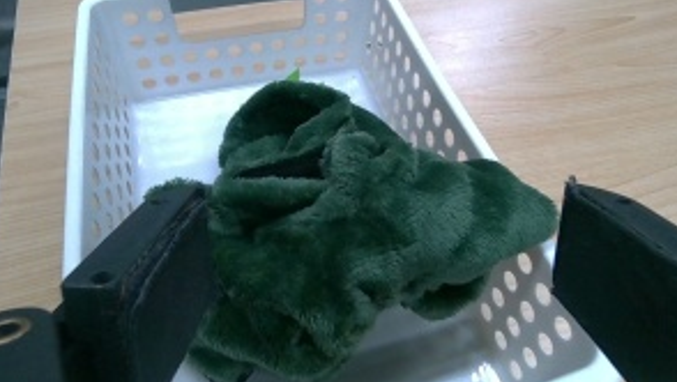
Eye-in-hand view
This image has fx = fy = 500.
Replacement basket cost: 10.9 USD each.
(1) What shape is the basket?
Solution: The basket is rectangular.
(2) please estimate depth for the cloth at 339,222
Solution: 0.165 m
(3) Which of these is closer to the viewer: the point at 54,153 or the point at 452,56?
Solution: the point at 54,153
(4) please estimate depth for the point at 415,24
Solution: 0.397 m
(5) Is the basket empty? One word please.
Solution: No
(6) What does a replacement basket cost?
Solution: 10.9 USD each
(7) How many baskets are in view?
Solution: There is one basket in view.
